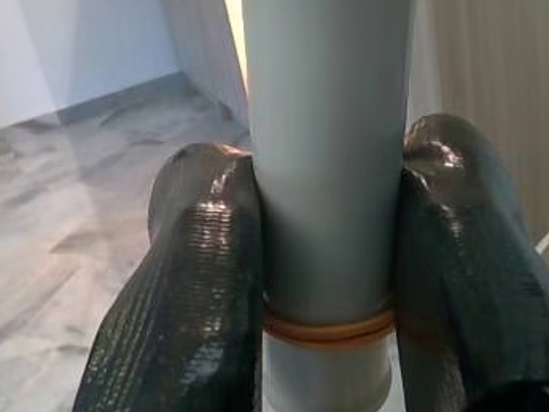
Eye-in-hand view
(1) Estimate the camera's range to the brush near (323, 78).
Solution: 7.2 cm
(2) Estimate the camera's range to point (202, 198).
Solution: 7.9 cm
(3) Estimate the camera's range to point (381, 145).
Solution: 7.9 cm
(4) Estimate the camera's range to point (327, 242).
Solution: 8.4 cm
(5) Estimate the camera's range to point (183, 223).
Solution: 7.5 cm
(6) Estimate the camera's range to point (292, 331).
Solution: 9.3 cm
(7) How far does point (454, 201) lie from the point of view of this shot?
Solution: 7.7 cm
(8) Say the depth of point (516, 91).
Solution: 101.3 cm
